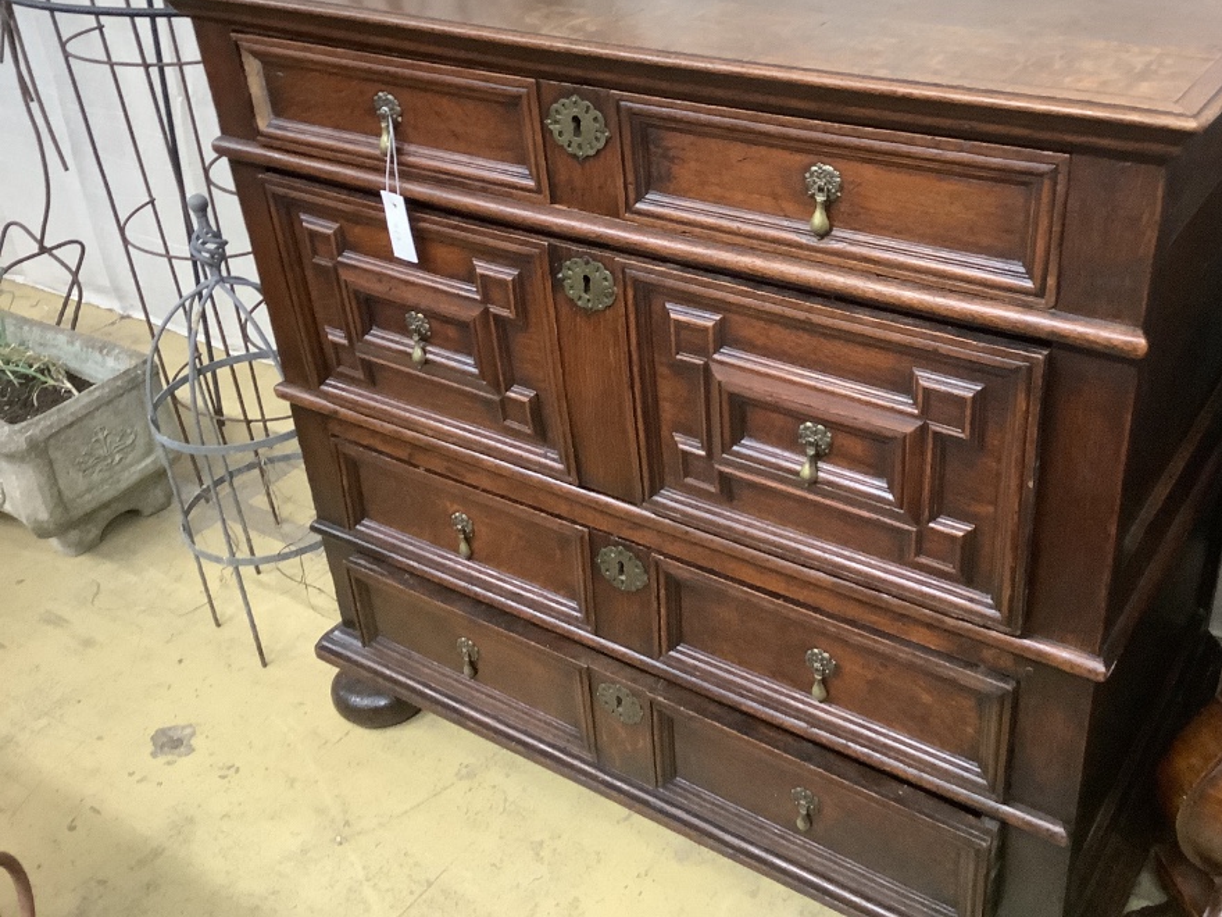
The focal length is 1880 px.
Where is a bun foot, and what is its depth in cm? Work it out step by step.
Position in the image: (367, 702)
Opposite edges: (332, 687), (408, 719)
Size in pixels = sqrt((408 - 332)^2 + (719 - 687)^2) = 82 px
Real size ≈ 10.4 cm
Depth = focal length * real size / size in pixels = 1880 * 10.4 / 82 = 238.4 cm
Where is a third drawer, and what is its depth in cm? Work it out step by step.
Position in the image: (695, 624)
Opposite edges: (347, 482), (1007, 749)
Size in pixels = sqrt((1007 - 347)^2 + (749 - 482)^2) = 712 px
Real size ≈ 74.1 cm
Depth = focal length * real size / size in pixels = 1880 * 74.1 / 712 = 195.7 cm
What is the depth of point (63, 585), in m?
2.67
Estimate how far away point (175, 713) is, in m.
2.41
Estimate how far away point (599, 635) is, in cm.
205.3
